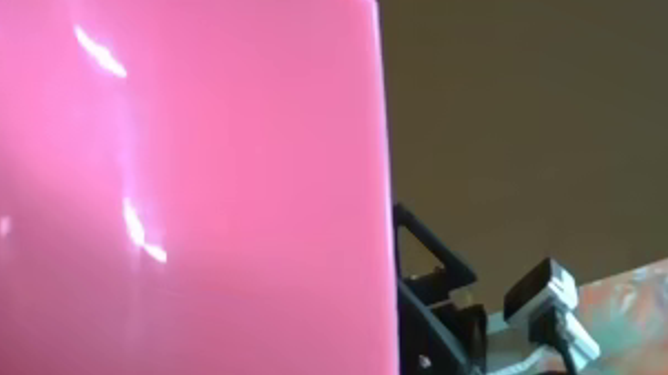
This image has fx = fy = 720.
Question: Calculate the distance from the point at (471, 158) to the point at (420, 211).
[A] 8.4 inches
[B] 3.9 inches
[C] 1.8 inches
Answer: [B]

Question: What is the direct line distance between the point at (606, 322) and the point at (67, 203)?
[A] 105.6 inches
[B] 158.2 inches
Answer: [A]

Question: how far away is the point at (67, 203) from the camera in this shot
[A] 1.5 inches
[B] 2.7 inches
Answer: [B]

Question: Is the point at (420, 211) nearer the camera than the point at (602, 287), or is it the reverse?
[A] the point at (602, 287)
[B] the point at (420, 211)
Answer: [B]

